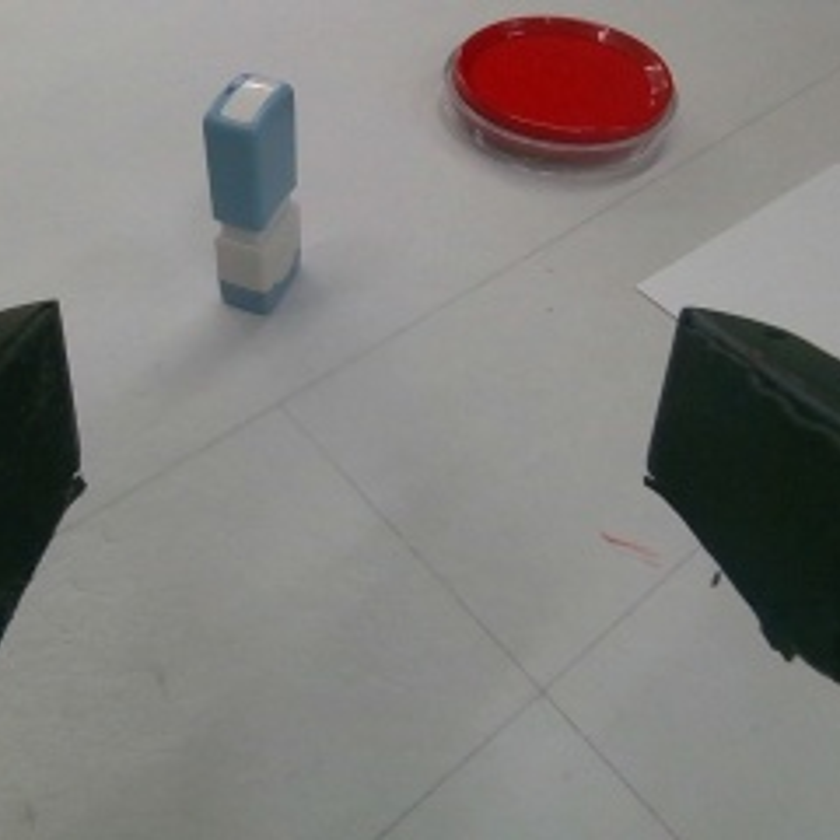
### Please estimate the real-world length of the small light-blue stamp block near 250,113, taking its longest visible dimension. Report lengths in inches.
1.4

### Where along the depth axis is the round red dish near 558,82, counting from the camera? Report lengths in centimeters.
26.2

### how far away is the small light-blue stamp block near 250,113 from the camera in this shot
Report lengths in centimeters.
17.1

